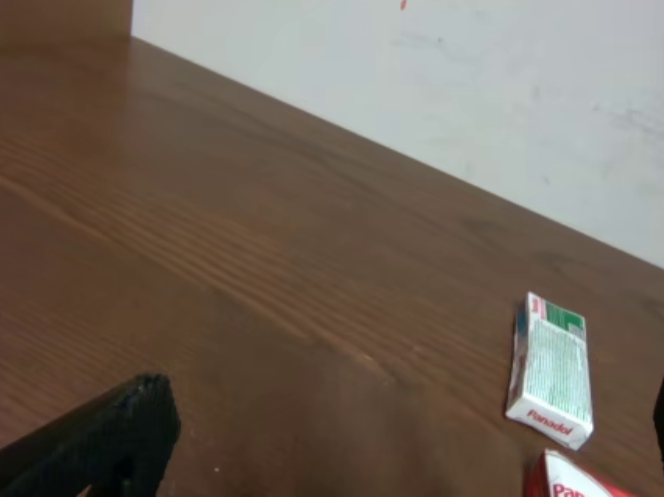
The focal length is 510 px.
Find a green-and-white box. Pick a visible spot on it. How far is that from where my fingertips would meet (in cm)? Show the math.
Where the fingertips would meet: at (399, 397), depth ≈ 9.5 cm
Green-and-white box: at (550, 382), depth ≈ 32.7 cm
Ahead = object depth - fingertip depth = 32.7 - 9.5 = 23.2 cm
Right of the fingertips ≈ 9.6 cm
Down from the fingertips ≈ 7.3 cm
Straight-line distance = √(ahead² + right² + down²) = √(23.2² + 9.6² + 7.3²) = 26.1 cm
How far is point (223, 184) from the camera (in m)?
0.46
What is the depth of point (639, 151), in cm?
56.1
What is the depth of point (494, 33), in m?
0.55
